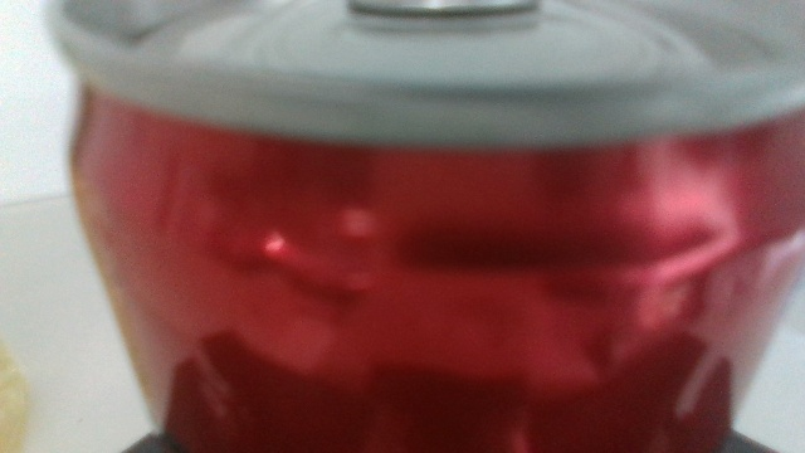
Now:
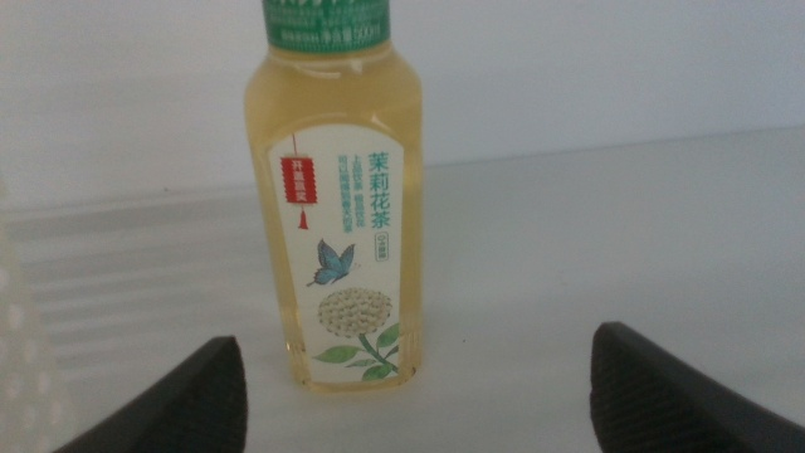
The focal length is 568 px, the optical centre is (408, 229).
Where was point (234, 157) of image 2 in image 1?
out of view
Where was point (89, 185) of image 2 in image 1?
out of view
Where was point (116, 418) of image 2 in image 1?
on the gripper
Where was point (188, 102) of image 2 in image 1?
out of view
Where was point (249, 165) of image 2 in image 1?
out of view
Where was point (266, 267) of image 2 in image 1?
out of view
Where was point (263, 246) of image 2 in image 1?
out of view
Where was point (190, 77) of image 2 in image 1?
out of view
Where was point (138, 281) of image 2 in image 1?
out of view
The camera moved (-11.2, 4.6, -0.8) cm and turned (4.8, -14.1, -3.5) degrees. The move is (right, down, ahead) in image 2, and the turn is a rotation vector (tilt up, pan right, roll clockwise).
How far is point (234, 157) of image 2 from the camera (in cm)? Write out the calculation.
In image 1: out of view, so can't triangulate
Depth ≈ 40.3 cm
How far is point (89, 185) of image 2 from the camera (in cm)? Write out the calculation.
In image 1: out of view, so can't triangulate
Depth ≈ 39.8 cm
